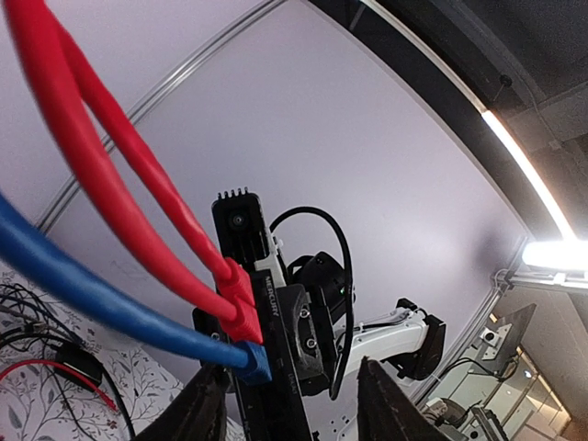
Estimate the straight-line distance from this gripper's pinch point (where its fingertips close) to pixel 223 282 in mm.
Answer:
38

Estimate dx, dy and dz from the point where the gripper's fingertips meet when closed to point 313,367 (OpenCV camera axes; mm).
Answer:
(15, 49, 97)

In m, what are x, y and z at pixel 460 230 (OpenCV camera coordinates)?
(0.470, 0.039, 0.781)

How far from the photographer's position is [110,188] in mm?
38

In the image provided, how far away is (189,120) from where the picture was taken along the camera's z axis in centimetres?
70.5

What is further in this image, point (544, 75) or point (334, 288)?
point (544, 75)

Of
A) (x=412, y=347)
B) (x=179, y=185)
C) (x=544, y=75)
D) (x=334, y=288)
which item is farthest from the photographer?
(x=544, y=75)

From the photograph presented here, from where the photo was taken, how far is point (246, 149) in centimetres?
72.0

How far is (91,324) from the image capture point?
498 mm

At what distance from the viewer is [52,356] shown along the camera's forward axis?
1.101 ft

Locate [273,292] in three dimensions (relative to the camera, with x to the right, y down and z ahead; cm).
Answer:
(-0.7, 3.2, 12.7)

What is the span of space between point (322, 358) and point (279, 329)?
0.348 feet

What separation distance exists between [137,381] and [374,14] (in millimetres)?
2700

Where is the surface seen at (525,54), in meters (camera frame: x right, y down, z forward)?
(1.721, -1.188, 1.643)

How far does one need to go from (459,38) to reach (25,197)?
2.688m

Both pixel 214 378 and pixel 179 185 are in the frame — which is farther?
pixel 179 185

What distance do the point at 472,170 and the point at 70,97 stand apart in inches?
38.01

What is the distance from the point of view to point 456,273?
2.518 feet

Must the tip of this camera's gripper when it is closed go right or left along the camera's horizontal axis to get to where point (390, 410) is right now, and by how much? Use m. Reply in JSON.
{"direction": "right", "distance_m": 0.024}

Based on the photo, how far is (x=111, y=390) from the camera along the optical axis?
0.390 metres

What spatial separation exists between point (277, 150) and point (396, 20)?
164.2cm

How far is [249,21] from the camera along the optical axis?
721mm

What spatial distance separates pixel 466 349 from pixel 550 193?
1.727 m

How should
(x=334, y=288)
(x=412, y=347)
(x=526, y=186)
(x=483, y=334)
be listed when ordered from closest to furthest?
(x=334, y=288), (x=412, y=347), (x=483, y=334), (x=526, y=186)

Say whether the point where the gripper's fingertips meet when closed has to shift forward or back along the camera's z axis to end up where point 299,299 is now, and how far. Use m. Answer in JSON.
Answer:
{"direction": "forward", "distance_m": 0.105}

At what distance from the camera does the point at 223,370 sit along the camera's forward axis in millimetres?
91

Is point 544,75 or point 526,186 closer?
point 544,75
